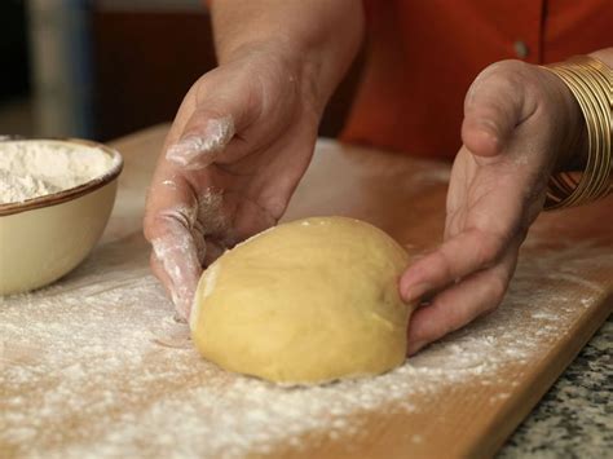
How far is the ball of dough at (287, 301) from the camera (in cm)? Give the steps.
Edges: (191, 309), (412, 309)
Real span ≈ 12.1 cm
Span in the image = 412 - 191 = 221 px
Focal length ≈ 1400 px
Depth = focal length · real span / span in the image = 1400 · 12.1 / 221 = 76.7 cm
